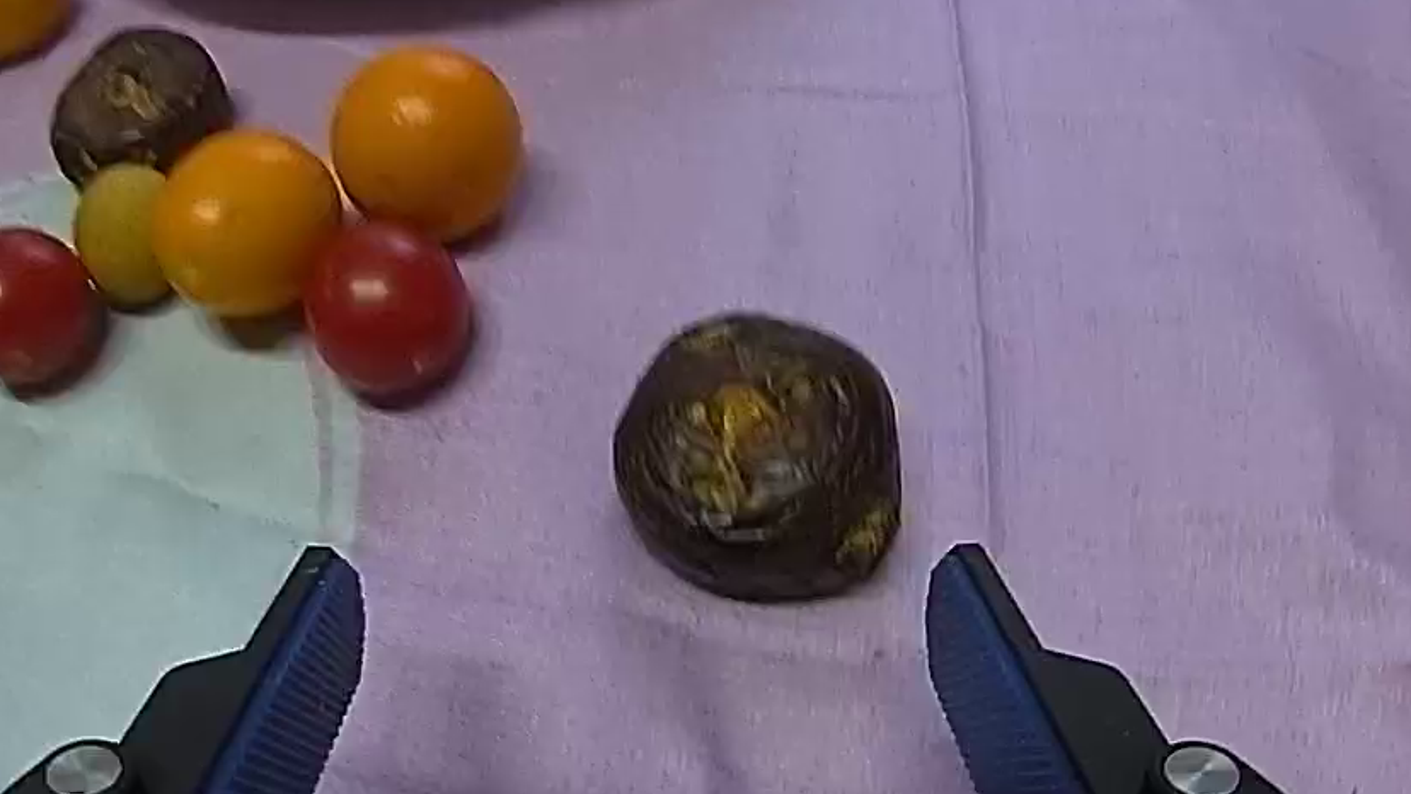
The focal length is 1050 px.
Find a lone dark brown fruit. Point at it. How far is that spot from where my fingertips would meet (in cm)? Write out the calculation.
Where the fingertips would meet: pixel (656, 586), depth ≈ 12.9 cm
Lone dark brown fruit: pixel (759, 459), depth ≈ 15.0 cm
Ahead = object depth - fingertip depth = 15.0 - 12.9 = 2.1 cm
Right of the fingertips ≈ 1.5 cm
Down from the fingertips ≈ -1.3 cm
Total distance = √(ahead² + right² + down²) = √(2.1² + 1.5² + (-1.3)²) = 2.9 cm
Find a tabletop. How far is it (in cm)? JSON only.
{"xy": [1156, 91], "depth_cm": 23.4}
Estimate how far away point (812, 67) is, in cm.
24.3
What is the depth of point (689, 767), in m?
0.14
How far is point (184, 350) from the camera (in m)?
0.19
